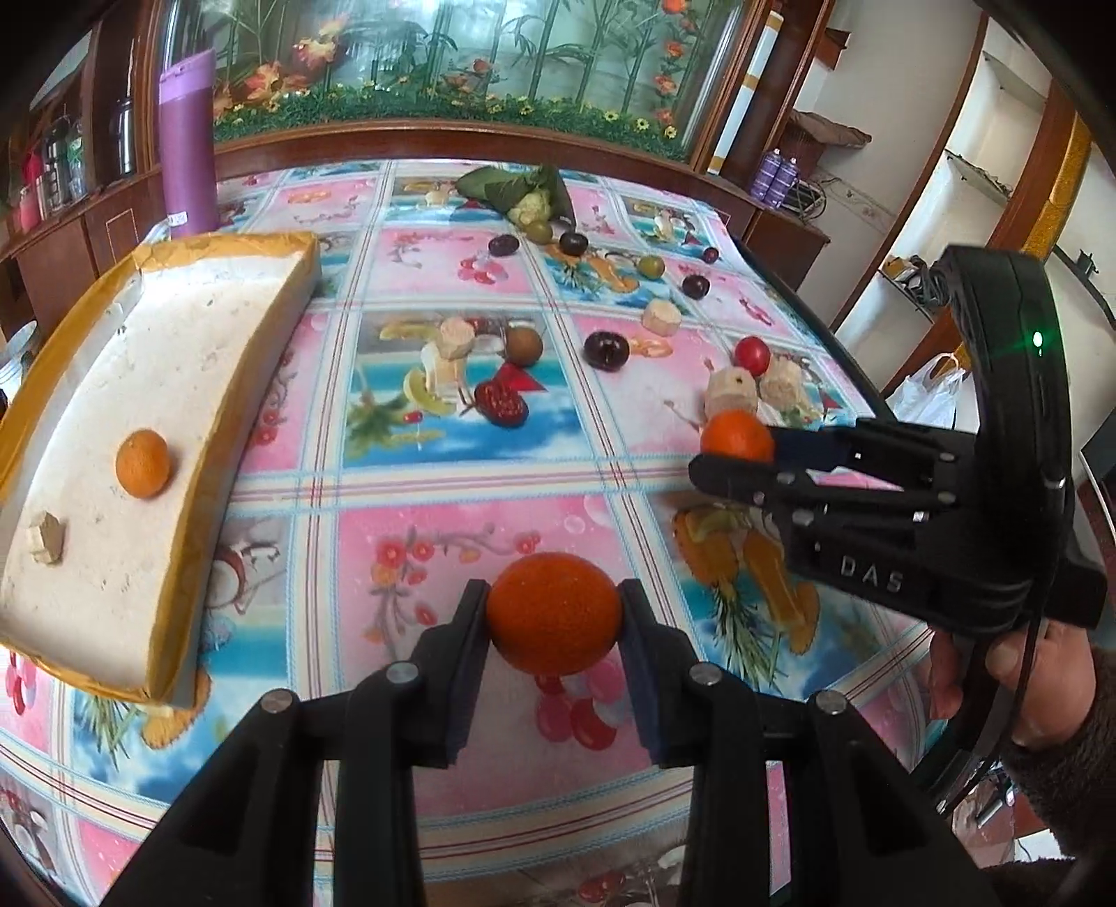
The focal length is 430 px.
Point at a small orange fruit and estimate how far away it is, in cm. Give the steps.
Location: (552, 605)
Edge pixels: (487, 614), (621, 614)
Size in the image = 621 - 487 = 134 px
True size: about 3.3 cm
Distance from the camera = focal length * true size / size in the image = 430 * 3.3 / 134 = 10.6 cm
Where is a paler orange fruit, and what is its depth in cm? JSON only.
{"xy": [734, 432], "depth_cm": 17.1}
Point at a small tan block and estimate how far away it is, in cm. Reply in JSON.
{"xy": [730, 388], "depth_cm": 23.3}
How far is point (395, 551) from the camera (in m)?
0.165
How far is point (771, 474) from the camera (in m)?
0.146
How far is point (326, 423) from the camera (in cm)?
19.3
